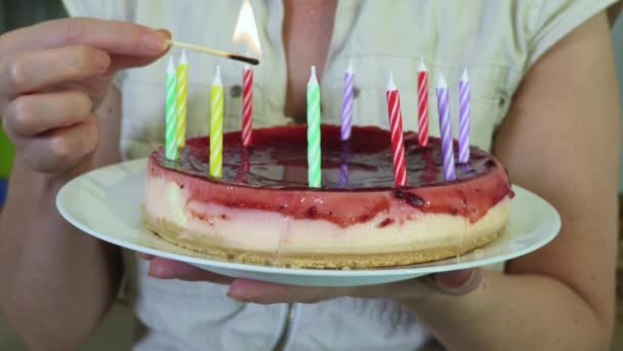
**Which is largest, the birthday cake or the white ceramic plate?**
white ceramic plate

**How distant is the birthday candle near (314, 132) from the red striped candle near (397, 133), in mm? Leave out the unit.**
42

**Find the true width of the yellow striped candle near (216, 125). Report lengths in mm. Leave out the unit.**
6

**Length of the birthday candle near (314, 132), in mm? Leave out the unit.**
58

**I'm about to grab the red striped candle near (397, 133). How wide is it, in mm? Leave out the unit.**
6

